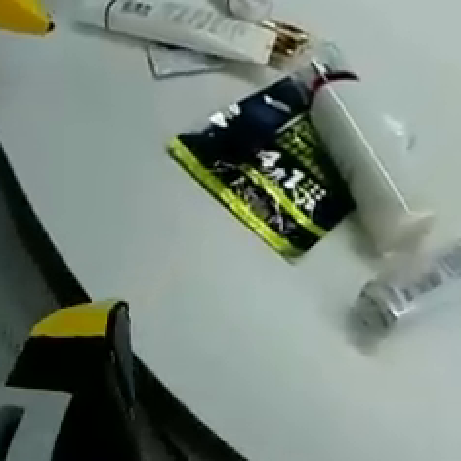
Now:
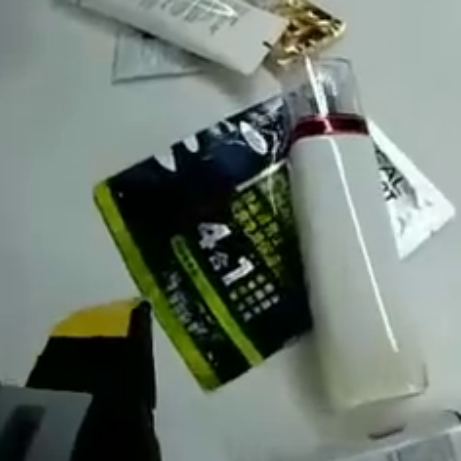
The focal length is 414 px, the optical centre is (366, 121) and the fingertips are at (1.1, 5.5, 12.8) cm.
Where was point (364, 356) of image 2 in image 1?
[397, 201]
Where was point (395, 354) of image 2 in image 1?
[414, 197]
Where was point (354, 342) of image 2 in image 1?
[389, 195]
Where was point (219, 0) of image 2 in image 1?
[229, 19]
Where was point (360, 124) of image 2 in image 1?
[354, 77]
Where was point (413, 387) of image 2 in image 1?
[431, 211]
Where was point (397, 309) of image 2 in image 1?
[409, 170]
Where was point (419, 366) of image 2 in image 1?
[433, 202]
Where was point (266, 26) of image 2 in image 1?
[264, 36]
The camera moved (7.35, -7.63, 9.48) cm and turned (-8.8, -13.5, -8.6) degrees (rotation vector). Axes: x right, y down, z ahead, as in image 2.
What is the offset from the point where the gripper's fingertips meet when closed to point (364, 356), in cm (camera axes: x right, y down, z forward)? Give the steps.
In image 1: (397, 201)
Lens distortion: too large to triangulate
Estimated depth: about 14.0 cm
Right of the camera: about -0.1 cm
Down from the camera: about 9.0 cm
Offset = (right, down, depth) - fingertips = (-0.1, 9.0, 14.0) - (1.1, 5.5, 12.8) = (-1.2, 3.5, 1.2) cm
Between the fingers? no
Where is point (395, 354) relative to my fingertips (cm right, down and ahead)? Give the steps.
In image 1: (414, 197)
Lens distortion: too large to triangulate
Estimated depth: about 14.1 cm
Right of the camera: about 1.1 cm
Down from the camera: about 9.0 cm
Offset = (right, down, depth) - fingertips = (1.1, 9.0, 14.1) - (1.1, 5.5, 12.8) = (0.0, 3.5, 1.3) cm
Between the fingers? no
